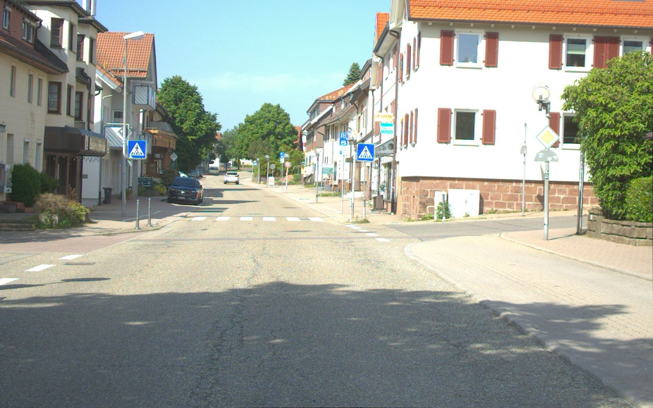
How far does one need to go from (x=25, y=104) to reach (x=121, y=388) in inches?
1441

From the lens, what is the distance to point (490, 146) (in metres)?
43.0

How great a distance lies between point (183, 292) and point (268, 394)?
746 centimetres

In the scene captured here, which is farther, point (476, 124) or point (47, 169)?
point (476, 124)

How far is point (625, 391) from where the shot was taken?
8.56m

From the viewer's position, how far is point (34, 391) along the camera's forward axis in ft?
27.5

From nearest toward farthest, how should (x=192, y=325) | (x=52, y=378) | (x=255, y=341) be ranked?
1. (x=52, y=378)
2. (x=255, y=341)
3. (x=192, y=325)

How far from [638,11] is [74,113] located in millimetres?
23609

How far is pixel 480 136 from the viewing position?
155 ft

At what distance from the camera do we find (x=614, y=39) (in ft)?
141

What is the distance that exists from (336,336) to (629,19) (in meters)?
34.0

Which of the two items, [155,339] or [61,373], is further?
[155,339]

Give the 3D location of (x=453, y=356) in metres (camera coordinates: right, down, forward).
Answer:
(1.14, 1.38, 10.29)

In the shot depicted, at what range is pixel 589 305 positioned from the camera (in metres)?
14.3

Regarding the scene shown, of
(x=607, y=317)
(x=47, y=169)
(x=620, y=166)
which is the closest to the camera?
(x=607, y=317)

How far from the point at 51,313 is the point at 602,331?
19.9ft

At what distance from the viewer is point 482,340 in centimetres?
1136

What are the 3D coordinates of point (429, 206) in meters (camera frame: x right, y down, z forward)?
(3.90, 0.24, 43.25)

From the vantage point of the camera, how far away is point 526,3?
141ft

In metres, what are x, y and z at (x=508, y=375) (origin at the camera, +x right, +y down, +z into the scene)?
(1.49, 1.41, 9.40)

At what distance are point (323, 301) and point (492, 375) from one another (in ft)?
18.5

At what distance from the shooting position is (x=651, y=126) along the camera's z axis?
26829 millimetres
